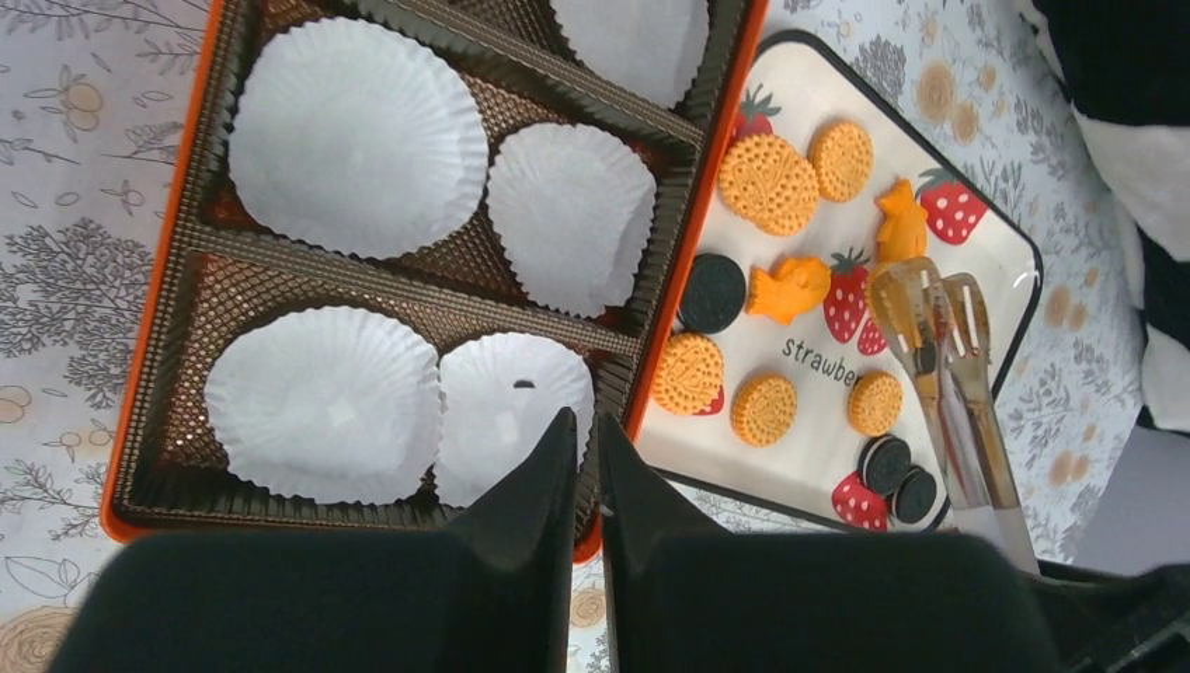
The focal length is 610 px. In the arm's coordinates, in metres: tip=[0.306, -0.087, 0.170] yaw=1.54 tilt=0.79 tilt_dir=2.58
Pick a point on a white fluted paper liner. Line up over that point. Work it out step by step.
White fluted paper liner: at (324, 391)
Spot straight below the gripper: (441, 321)
Gap right in the image ~ -0.053 m
Gap up in the image ~ -0.029 m
Image right, in the arm's axes = (cos(yaw), sin(yaw)) = (cos(1.54), sin(1.54)) = (0.031, 1.000)
Image up, in the arm's axes = (-sin(yaw), cos(yaw)) = (-1.000, 0.031)
Move = gap right * image right + gap up * image up = -0.053 * (0.031, 1.000) + (-0.029) * (-1.000, 0.031) = (0.027, -0.054) m
Target = tip + move = (0.306, -0.087) + (0.027, -0.054) = (0.333, -0.141) m
Distance to move = sqrt(0.027**2 + (-0.054)**2) = 0.060 m
Already lined up (within 0.02 m)? 0.060 >= 0.02, so no
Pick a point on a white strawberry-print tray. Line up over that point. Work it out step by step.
White strawberry-print tray: at (807, 91)
Spot straight below the gripper: (441, 321)
Gap right in the image ~ 0.222 m
Gap up in the image ~ 0.122 m
Image right, in the arm's axes = (cos(yaw), sin(yaw)) = (cos(1.54), sin(1.54)) = (0.031, 1.000)
Image up, in the arm's axes = (-sin(yaw), cos(yaw)) = (-1.000, 0.031)
Move = gap right * image right + gap up * image up = 0.222 * (0.031, 1.000) + 0.122 * (-1.000, 0.031) = (-0.115, 0.226) m
Target = tip + move = (0.306, -0.087) + (-0.115, 0.226) = (0.191, 0.139) m
Distance to move = sqrt((-0.115)**2 + 0.226**2) = 0.254 m
Already lined up (within 0.02 m)? 0.254 >= 0.02, so no
